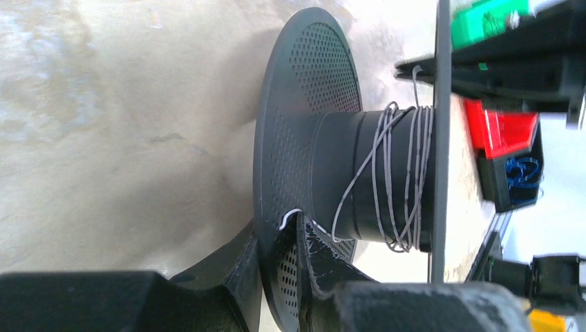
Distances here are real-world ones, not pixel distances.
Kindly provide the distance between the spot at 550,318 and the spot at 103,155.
Around 82.8 cm
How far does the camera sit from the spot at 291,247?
Around 13.4 cm
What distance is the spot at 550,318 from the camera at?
Around 60.3 cm
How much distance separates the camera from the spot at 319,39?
Around 15.7 cm
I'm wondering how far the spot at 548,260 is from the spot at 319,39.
Around 55.6 cm
